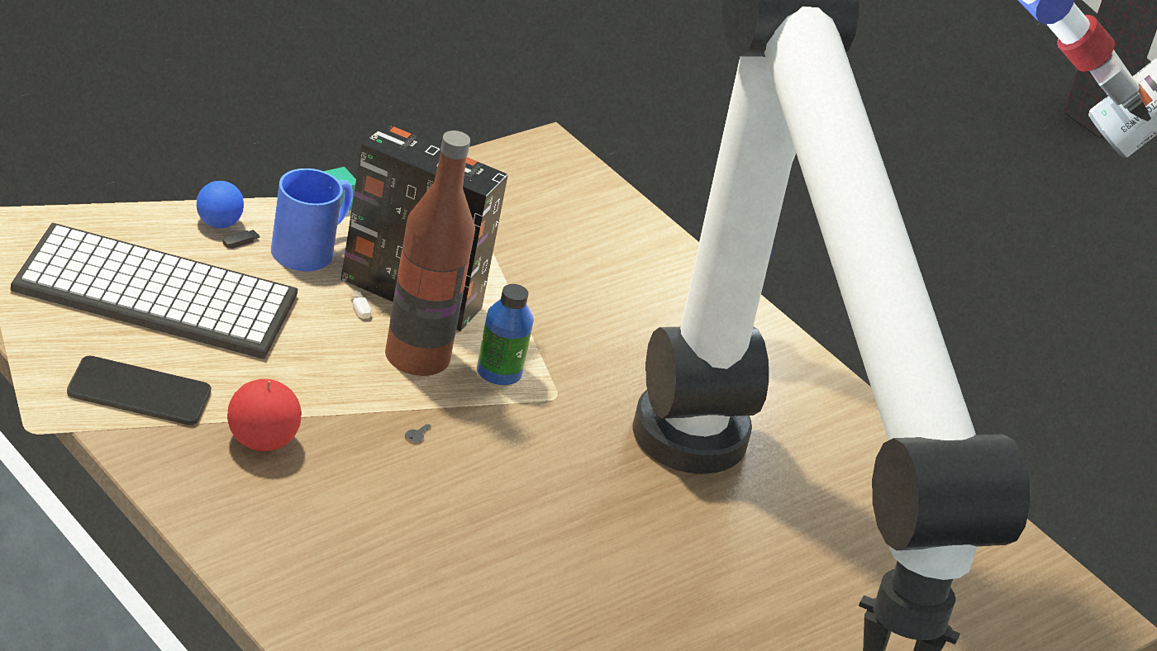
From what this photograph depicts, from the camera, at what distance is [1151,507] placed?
451.1 cm

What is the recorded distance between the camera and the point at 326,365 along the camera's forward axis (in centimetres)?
298.7

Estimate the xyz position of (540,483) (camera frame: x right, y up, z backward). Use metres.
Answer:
(-0.041, -0.174, -2.891)

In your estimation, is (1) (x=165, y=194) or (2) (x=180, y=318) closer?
(2) (x=180, y=318)

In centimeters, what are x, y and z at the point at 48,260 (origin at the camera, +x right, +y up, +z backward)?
(-60.7, 7.4, -302.2)

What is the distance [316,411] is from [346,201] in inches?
13.49

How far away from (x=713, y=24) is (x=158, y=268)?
8.807ft

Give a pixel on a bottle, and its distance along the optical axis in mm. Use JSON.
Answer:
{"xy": [506, 337], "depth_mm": 2975}

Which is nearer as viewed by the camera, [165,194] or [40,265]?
[40,265]

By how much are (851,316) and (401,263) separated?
2.114 feet

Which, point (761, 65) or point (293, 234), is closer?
point (761, 65)

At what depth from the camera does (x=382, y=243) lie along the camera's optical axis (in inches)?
120.66

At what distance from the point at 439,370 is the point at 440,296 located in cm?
11.2

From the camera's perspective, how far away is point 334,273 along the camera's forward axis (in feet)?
10.260

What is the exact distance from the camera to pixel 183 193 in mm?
4736

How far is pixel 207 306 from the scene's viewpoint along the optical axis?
3.011 metres

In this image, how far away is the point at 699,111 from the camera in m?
5.271

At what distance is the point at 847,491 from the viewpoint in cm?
297.6
